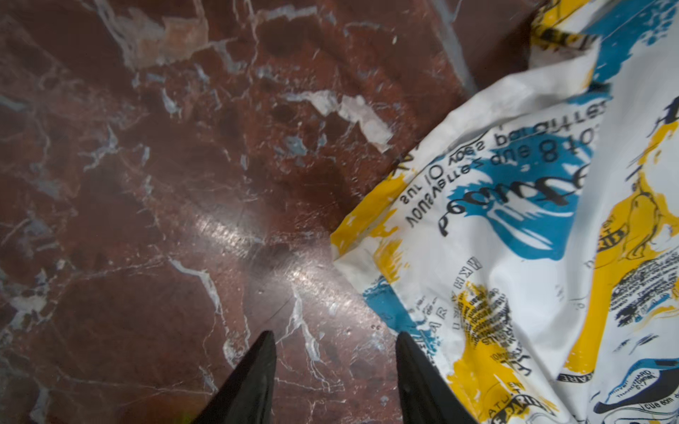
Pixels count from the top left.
i need the depth for the marble floor at (235, 235)
Reply in plain English.
Around 12.3 cm.
Find the distance between pixel (232, 306) and the camera. Reply in plain English.
Depth: 13.3 cm.
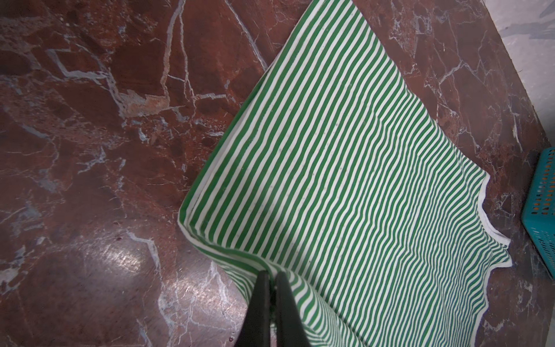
i need the depth for pixel (259, 14)
Reply in plain English.
Around 18.9 cm.
Find the distance between pixel (441, 45) and the camera. Reply in plain English.
Depth: 30.7 cm.
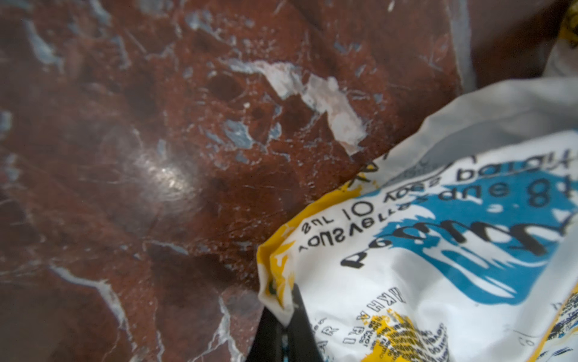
i need the depth for pixel (388, 93)
Reply in plain English.
Around 7.7 cm.
Find the distance between pixel (181, 130) and the camera. Reply in plain English.
Depth: 6.9 cm.
